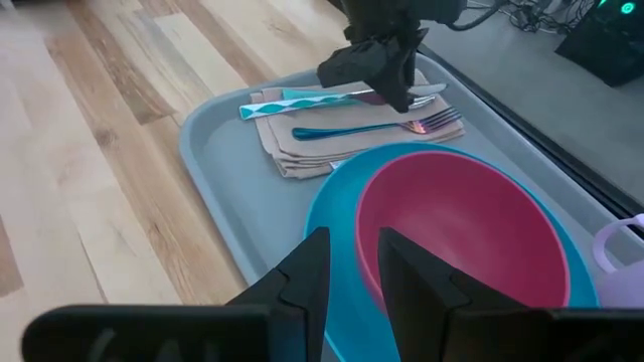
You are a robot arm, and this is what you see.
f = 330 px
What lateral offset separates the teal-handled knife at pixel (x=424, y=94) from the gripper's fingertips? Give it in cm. 12.1cm right
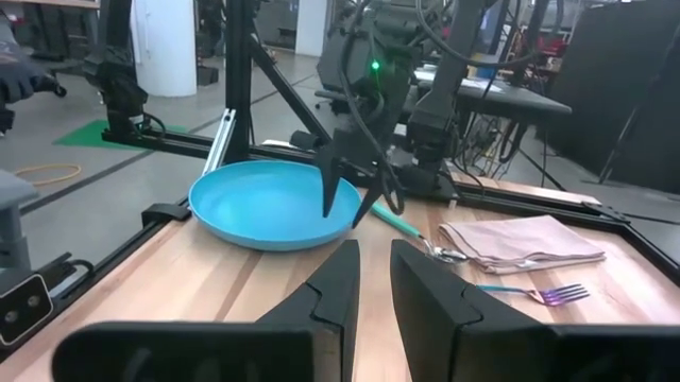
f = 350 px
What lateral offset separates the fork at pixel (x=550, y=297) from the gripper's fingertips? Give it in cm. 25.1cm right
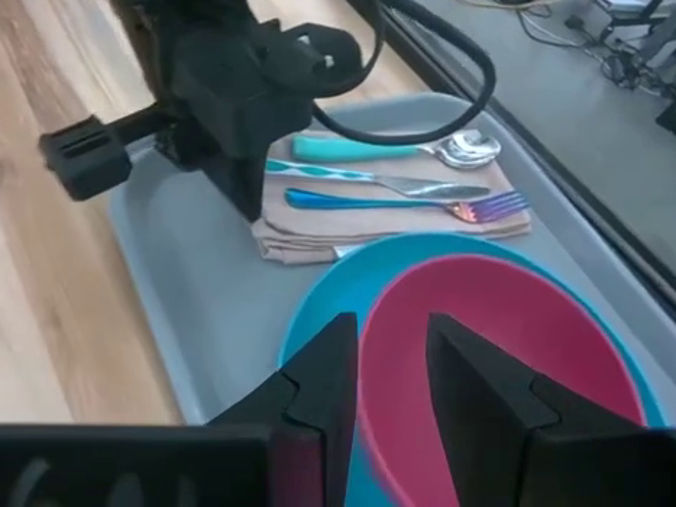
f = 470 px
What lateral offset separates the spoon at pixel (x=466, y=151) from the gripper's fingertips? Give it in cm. 9.7cm right
